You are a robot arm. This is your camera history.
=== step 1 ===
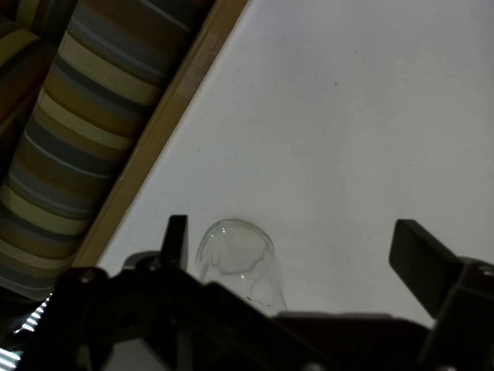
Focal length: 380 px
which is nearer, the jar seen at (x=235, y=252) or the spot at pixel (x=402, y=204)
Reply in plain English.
The jar seen at (x=235, y=252) is closest.
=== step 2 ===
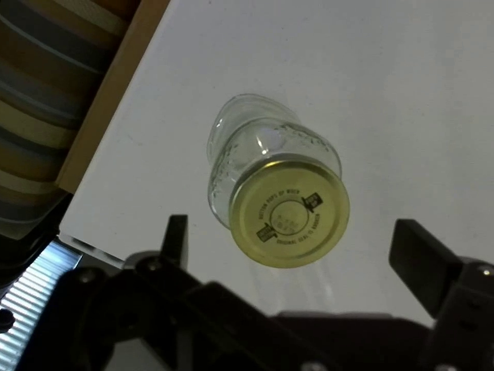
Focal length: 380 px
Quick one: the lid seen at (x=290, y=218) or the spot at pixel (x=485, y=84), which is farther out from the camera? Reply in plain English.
I'd go with the spot at pixel (x=485, y=84).
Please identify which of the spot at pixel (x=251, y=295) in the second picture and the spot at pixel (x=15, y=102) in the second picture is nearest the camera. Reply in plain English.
The spot at pixel (x=15, y=102) in the second picture is nearer.
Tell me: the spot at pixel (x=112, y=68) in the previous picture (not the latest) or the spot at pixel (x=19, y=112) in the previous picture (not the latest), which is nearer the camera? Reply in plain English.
the spot at pixel (x=112, y=68) in the previous picture (not the latest)
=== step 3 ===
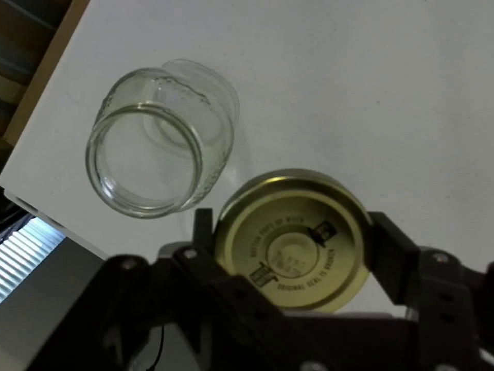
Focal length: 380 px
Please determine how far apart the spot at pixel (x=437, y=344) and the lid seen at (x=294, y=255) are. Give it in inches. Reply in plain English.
Approximately 3in.
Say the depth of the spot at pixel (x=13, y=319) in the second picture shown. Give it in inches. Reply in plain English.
The camera is 27in from the spot at pixel (x=13, y=319) in the second picture shown.
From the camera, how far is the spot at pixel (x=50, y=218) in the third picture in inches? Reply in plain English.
Approximately 15in.
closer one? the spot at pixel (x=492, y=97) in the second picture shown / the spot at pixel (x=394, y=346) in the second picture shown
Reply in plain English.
The spot at pixel (x=394, y=346) in the second picture shown is the nearer one.
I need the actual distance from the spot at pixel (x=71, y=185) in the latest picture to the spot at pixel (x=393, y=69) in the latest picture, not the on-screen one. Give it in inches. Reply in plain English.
My estimate is 13in.
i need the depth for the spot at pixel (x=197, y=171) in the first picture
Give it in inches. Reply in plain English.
I'd say 16in.
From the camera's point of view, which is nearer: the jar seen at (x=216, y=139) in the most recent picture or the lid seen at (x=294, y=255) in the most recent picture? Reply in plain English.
The lid is nearer.
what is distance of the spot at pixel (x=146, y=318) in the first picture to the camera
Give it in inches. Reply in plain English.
I'd say 4in.
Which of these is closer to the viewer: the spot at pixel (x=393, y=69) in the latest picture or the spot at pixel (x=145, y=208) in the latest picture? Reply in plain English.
The spot at pixel (x=145, y=208) in the latest picture is closest.
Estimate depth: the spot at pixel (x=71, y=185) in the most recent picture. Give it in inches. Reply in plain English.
It's 15in away.
